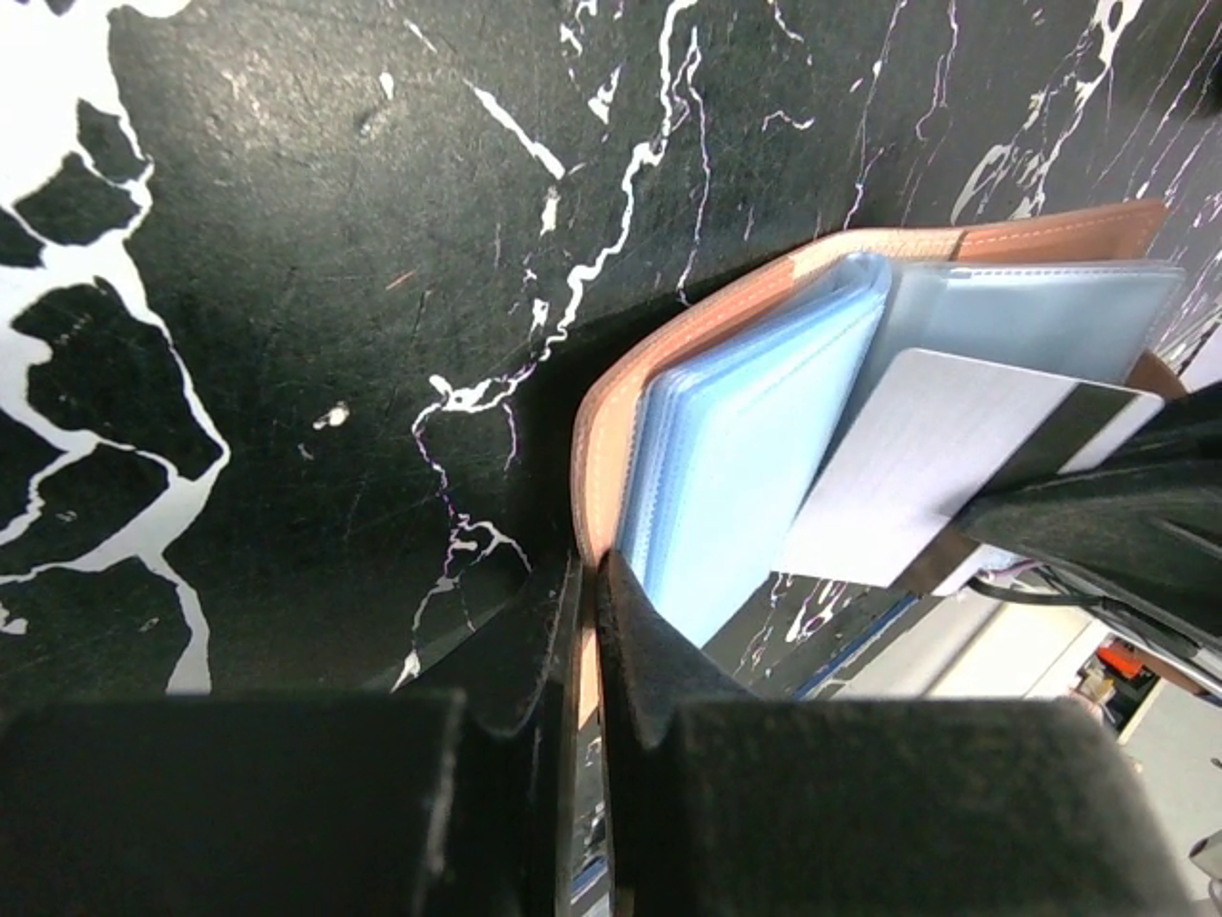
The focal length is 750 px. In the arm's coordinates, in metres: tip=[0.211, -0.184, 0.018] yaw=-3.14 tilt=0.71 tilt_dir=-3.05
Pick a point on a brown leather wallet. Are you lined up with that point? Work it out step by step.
Brown leather wallet: pixel (1117, 230)
Where the gripper would land if lowered vertically: (575, 547)
Gap right in the image ≈ 0.132 m
Gap up in the image ≈ 0.037 m
Image right, in the arm's axes = (cos(yaw), sin(yaw)) = (cos(-3.14), sin(-3.14)) = (-1.000, -0.002)
Image up, in the arm's axes = (-sin(yaw), cos(yaw)) = (0.002, -1.000)
Move = gap right × image right + gap up × image up = 0.132 × (-1.000, -0.002) + 0.037 × (0.002, -1.000) = (-0.132, -0.037) m
Target = tip + move = (0.211, -0.184) + (-0.132, -0.037) = (0.079, -0.221) m
Length of the move = √((-0.132)² + (-0.037)²) = 0.137 m
Lined up (within 0.02 m)? 0.137 ≥ 0.02, so no
